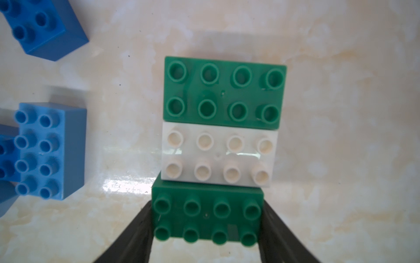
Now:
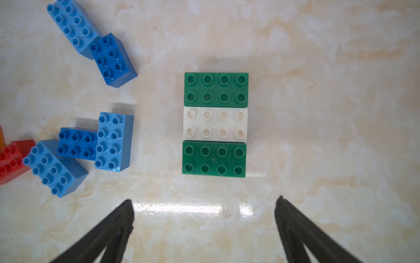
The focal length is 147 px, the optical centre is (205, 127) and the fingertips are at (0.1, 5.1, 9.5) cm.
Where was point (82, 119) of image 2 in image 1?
[0, 111]
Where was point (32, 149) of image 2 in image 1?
out of view
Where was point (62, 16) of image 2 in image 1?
out of view
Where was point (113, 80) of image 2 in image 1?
[36, 46]
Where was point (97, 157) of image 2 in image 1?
[22, 178]
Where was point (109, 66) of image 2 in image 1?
[26, 18]
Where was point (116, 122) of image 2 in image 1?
[46, 123]
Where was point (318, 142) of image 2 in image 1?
[363, 163]
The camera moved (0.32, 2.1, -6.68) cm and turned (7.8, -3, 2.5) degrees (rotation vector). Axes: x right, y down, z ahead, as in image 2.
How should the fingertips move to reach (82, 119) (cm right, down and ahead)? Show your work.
Match in image 1: (0, 111)
Lens distortion: small
With the camera's turn undone = (0, 111) rotated by (-7.8, 3, -2.5) degrees = (21, 140)
Disparity in x = 21 − 82 = -61 px
Pixels from centre = 21 − 205 = -184 px
Depth = (focal length × move right − pixels from centre × move ahead) ÷ disparity = (147 × 0.32 − (-184) × (-6.68)) ÷ (-61) = (47.04 − 1229.12) ÷ (-61) = -1182.08 ÷ (-61) = 19.4 cm
Right of the camera ≈ -16.3 cm
Down from the camera ≈ -0.9 cm
Offset = (right, down, depth) − fingertips = (-16.3, -0.9, 19.4) − (0.1, 5.1, 9.5) = (-16.4, -6.0, 9.9) cm
Between the fingers? no
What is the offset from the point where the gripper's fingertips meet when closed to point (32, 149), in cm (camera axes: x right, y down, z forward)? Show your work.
Match in image 1: out of view, so can't triangulate
Depth by eye ≈ 17.5 cm
Right of the camera ≈ -20.7 cm
Down from the camera ≈ 2.5 cm
Offset = (right, down, depth) − fingertips = (-20.7, 2.5, 17.5) − (0.1, 5.1, 9.5) = (-20.8, -2.6, 8.0) cm
Between the fingers? no
